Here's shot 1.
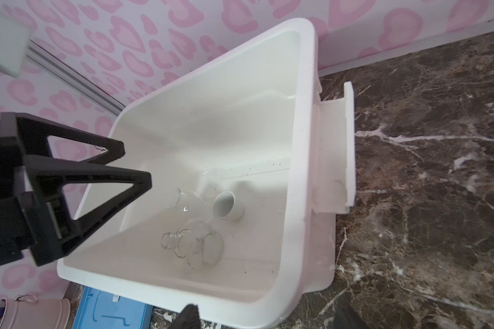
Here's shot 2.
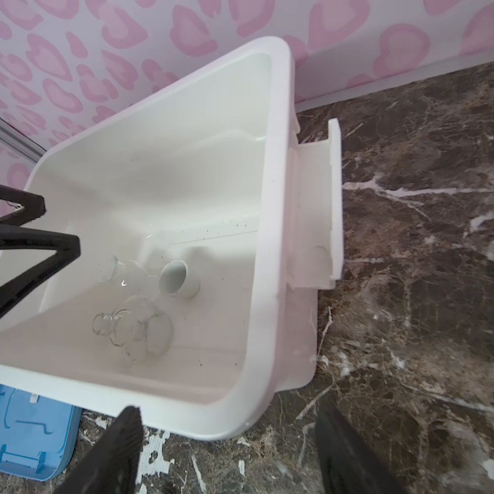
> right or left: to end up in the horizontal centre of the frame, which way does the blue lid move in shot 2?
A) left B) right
B
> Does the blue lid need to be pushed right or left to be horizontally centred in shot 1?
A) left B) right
B
